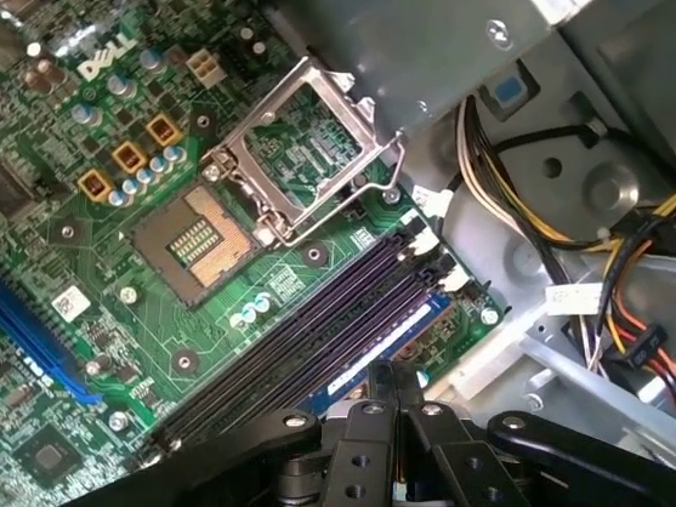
Identify whichever of the spot at pixel <490, 472> and the ram at <375, 342> lies farther from the camera. Answer: ram at <375, 342>
Identify whichever of the spot at pixel <640, 149> and the spot at pixel <648, 39> lies farther from the camera. Answer: spot at pixel <640, 149>
Depth to the spot at pixel <609, 135>, please. (in millimeters) Just the number. Answer: 224
